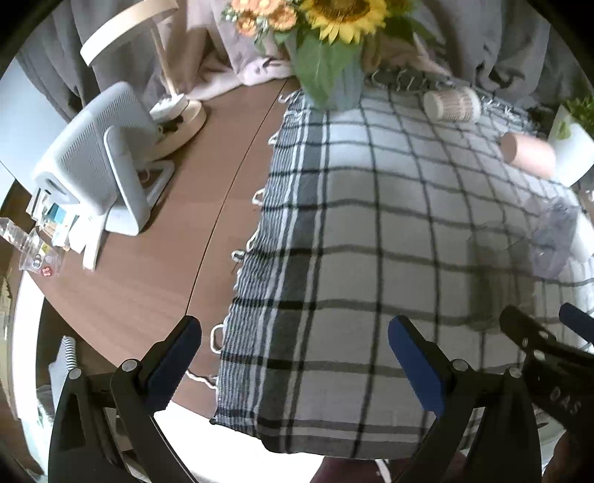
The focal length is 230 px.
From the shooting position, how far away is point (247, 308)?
20.3 cm

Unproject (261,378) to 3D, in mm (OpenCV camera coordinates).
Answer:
(-28, 108, 174)

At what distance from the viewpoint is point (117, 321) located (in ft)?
0.72

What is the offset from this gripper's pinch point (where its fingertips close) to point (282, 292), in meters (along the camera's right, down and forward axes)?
(-0.011, 0.002, 0.075)

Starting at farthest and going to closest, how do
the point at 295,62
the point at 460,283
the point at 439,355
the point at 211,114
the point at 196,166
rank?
1. the point at 211,114
2. the point at 196,166
3. the point at 295,62
4. the point at 460,283
5. the point at 439,355

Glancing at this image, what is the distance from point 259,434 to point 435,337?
177 mm

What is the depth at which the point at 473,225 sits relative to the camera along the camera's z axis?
0.663 feet

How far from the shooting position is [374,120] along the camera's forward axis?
0.30 metres

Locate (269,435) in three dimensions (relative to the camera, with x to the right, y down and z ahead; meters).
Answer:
(-0.022, 0.157, 0.149)

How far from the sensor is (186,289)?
0.738 feet

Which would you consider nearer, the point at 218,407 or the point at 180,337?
the point at 180,337

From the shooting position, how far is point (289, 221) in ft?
0.77

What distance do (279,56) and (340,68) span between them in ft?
1.18

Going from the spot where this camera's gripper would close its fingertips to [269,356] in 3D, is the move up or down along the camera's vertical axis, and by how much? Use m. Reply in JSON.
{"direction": "down", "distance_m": 0.054}

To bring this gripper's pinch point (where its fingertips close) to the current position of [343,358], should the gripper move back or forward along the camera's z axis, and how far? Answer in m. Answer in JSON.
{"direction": "forward", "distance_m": 0.042}

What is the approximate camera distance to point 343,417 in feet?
0.49

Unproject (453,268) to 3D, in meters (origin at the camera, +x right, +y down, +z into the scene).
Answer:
(0.159, 0.016, 0.188)

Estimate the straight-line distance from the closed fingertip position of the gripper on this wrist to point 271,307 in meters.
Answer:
0.07

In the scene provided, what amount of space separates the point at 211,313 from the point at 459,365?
0.21 m

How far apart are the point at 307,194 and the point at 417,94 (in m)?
0.36

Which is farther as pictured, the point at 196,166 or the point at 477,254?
the point at 196,166

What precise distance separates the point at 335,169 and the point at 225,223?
14.5 cm

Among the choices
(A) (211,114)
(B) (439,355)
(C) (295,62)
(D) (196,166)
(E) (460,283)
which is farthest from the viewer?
(A) (211,114)

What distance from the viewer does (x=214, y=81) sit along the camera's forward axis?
0.41m

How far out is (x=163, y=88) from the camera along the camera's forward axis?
404 mm

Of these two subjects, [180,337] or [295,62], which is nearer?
[180,337]

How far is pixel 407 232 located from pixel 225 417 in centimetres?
25.0
